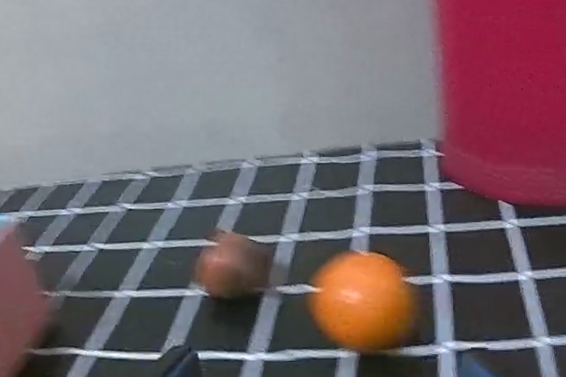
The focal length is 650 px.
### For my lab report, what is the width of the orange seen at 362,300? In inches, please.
1.6 inches

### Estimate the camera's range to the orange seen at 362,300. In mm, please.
234 millimeters

